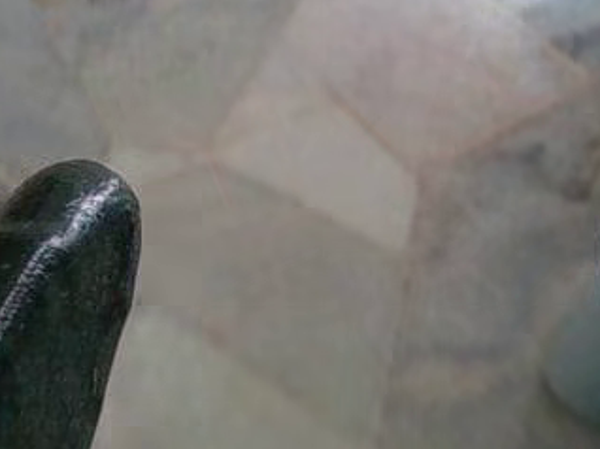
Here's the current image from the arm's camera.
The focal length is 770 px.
Question: Distance of the spot at pixel (444,376) from the lens? Tell me briefly.
Answer: 20.6 inches or so.

Question: What distance is the spot at pixel (253,27) from the camera at? Answer in a sentence.
Answer: I'd estimate 29.3 inches.

Question: Distance, the spot at pixel (253,27) to the spot at pixel (370,319)? Tell me briefly.
Answer: Approximately 13.4 inches.

